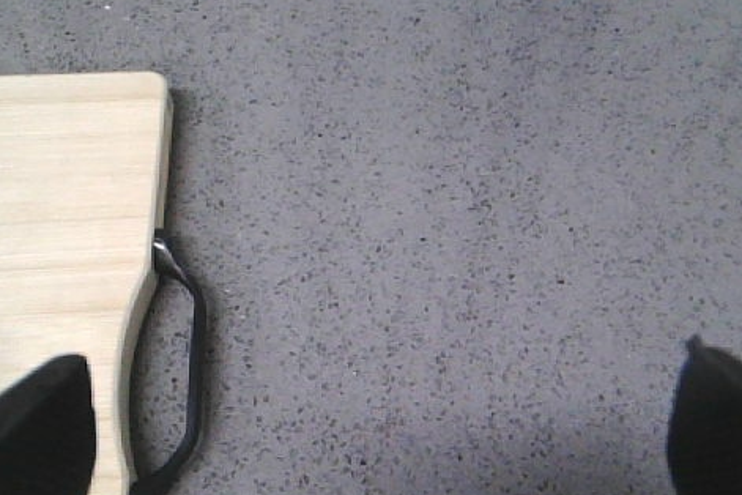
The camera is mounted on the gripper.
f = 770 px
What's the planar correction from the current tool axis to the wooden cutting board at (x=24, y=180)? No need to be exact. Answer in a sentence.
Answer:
To line the gripper up with the wooden cutting board at (x=24, y=180) in its own frame, it should move 15 centimetres left and 3 centimetres down.
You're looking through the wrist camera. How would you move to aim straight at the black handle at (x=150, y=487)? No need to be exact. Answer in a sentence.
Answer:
Along its own axes, the gripper should go toward the black handle at (x=150, y=487) by 8 centimetres left and 11 centimetres down.
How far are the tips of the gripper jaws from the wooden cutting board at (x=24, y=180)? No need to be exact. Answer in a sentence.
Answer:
The wooden cutting board at (x=24, y=180) sits 25 centimetres from the gripper's fingertips.
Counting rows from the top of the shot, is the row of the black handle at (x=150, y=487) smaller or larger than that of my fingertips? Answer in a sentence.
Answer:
The row number is larger for the black handle at (x=150, y=487).
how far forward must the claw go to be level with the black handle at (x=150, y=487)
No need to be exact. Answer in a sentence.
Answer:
Along the tool axis, the black handle at (x=150, y=487) sits beyond the tool tip by 11 centimetres.
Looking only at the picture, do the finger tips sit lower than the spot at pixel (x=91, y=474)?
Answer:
No.
